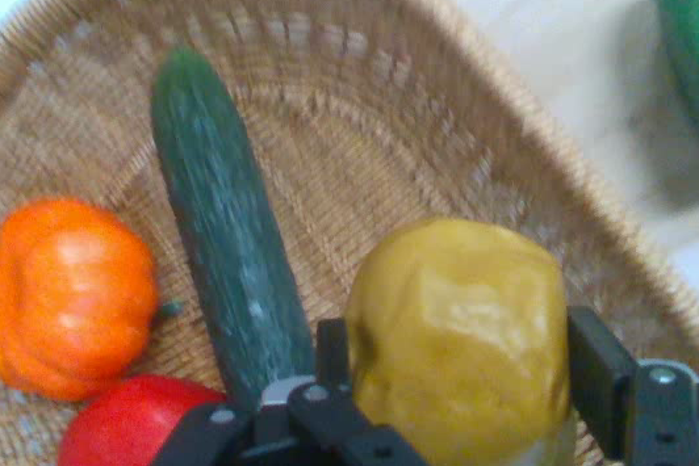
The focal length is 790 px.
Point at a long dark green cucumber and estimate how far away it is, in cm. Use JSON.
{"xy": [245, 280], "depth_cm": 29.7}
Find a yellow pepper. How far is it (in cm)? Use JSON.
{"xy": [457, 310], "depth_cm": 15.8}
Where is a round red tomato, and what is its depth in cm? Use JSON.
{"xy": [116, 437], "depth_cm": 29.1}
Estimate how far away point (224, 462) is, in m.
0.12
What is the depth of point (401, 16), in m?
0.27
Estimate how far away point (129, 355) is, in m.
0.31
